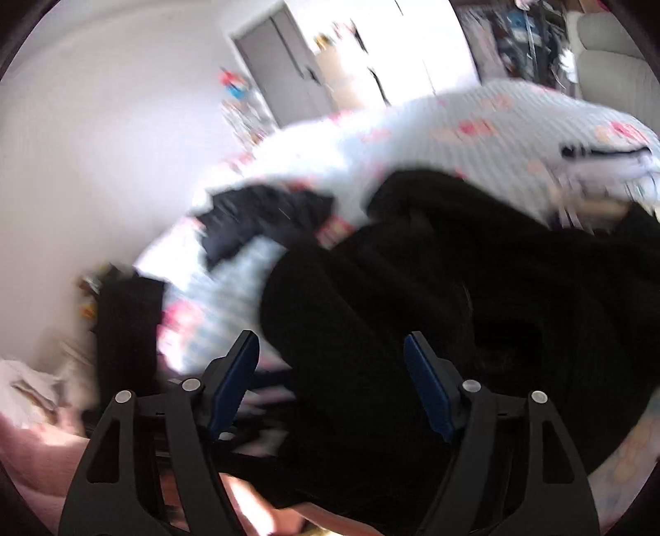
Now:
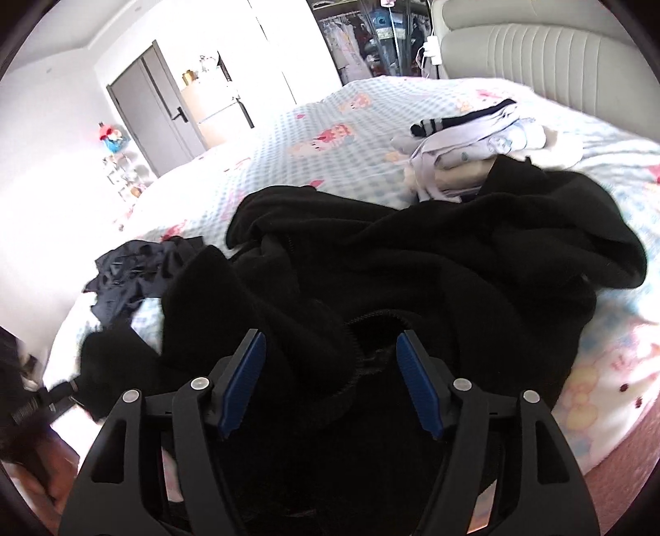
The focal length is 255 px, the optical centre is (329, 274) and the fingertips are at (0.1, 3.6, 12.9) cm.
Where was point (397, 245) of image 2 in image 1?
[538, 260]
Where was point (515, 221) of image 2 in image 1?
[637, 270]
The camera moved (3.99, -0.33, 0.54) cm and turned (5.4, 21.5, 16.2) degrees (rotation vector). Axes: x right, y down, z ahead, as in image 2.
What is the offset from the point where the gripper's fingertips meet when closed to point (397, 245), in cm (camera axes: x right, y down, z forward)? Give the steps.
In image 1: (538, 260)
Lens distortion: too large to triangulate
Depth by eye ≈ 18.7 cm
Right of the camera ≈ 5.2 cm
Down from the camera ≈ -2.2 cm
Offset = (right, down, depth) − fingertips = (5.2, -2.2, 18.7) − (0.1, 3.6, 12.9) = (5.1, -5.8, 5.8) cm
Would closing now pinch that exact spot? no
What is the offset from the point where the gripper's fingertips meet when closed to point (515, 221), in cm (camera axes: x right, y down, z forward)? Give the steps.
In image 1: (637, 270)
Lens distortion: too large to triangulate
Depth by eye ≈ 15.4 cm
Right of the camera ≈ 14.3 cm
Down from the camera ≈ -4.1 cm
Offset = (right, down, depth) − fingertips = (14.3, -4.1, 15.4) − (0.1, 3.6, 12.9) = (14.2, -7.7, 2.5) cm
Would closing now pinch that exact spot? no
